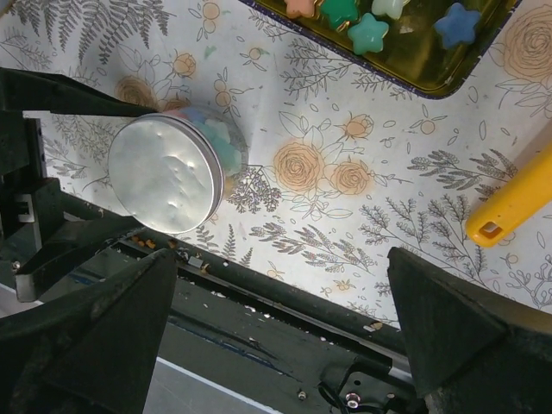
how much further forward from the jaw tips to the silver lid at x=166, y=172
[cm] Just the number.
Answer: 9.8
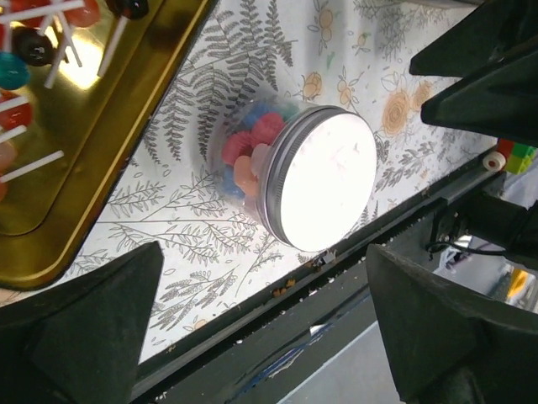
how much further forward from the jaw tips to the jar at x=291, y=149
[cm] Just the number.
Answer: 5.4
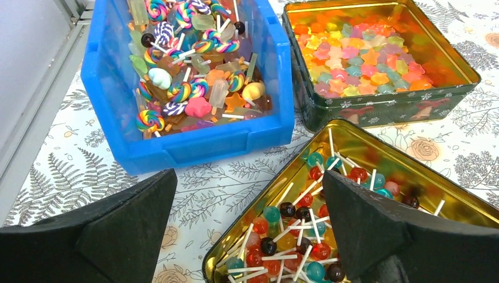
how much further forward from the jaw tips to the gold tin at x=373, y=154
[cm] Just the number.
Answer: 5.5
